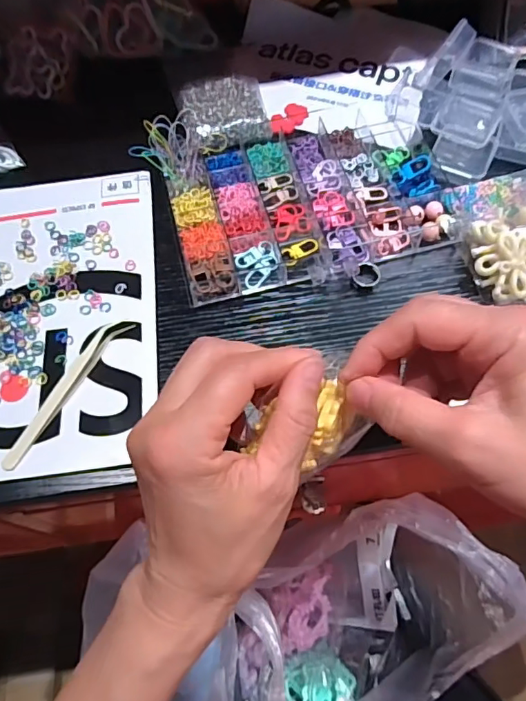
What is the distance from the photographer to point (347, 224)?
0.391m

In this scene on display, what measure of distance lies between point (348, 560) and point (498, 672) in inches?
26.11

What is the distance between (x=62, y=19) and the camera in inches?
18.06

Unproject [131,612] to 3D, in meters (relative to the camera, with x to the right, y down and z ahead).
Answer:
(-0.061, 0.121, 0.237)

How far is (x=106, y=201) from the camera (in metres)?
0.409

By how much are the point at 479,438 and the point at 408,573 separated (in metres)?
0.315

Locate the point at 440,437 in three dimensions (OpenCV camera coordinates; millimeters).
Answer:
(74, 36, 214)

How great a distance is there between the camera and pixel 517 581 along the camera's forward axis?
345mm

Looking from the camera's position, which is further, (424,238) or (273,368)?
(424,238)

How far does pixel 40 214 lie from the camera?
408 millimetres

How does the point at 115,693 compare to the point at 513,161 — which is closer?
the point at 115,693

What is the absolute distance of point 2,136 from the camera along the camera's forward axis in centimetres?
44.9

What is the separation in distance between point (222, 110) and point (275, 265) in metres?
0.158

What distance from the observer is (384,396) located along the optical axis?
235mm

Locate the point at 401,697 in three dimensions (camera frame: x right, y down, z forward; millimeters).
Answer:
(102, 256, 380)

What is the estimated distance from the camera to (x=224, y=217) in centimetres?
39.8

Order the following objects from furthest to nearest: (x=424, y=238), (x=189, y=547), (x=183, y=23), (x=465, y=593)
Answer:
(x=183, y=23)
(x=465, y=593)
(x=424, y=238)
(x=189, y=547)

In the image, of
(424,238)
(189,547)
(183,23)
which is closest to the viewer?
(189,547)

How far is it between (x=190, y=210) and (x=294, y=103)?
146mm

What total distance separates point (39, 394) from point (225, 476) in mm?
184

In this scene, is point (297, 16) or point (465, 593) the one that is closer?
point (465, 593)

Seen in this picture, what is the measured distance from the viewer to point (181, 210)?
0.400m

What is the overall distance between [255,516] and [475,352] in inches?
4.67
